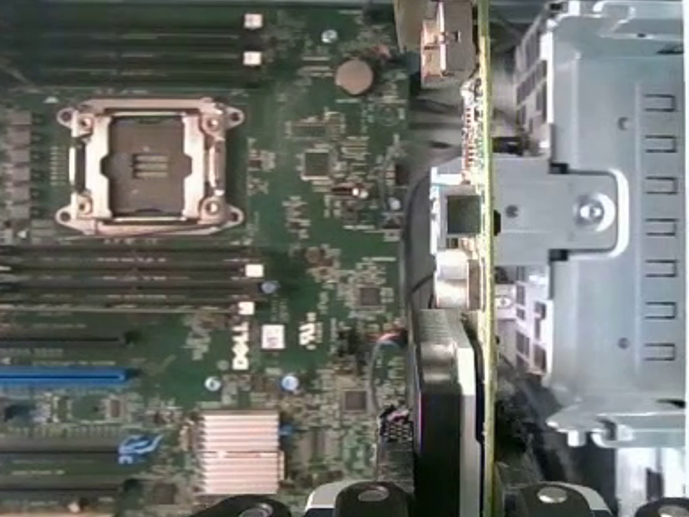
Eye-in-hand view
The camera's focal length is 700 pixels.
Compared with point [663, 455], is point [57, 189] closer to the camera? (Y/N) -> N
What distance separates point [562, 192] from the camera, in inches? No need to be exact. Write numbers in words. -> twelve inches
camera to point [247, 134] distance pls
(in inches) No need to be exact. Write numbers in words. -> sixteen inches
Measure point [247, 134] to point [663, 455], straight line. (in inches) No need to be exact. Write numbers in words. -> eleven inches
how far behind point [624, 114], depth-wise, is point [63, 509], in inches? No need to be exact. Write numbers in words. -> four inches
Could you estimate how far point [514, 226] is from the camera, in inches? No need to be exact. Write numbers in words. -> twelve inches
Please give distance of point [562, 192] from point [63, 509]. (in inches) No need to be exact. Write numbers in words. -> thirteen inches
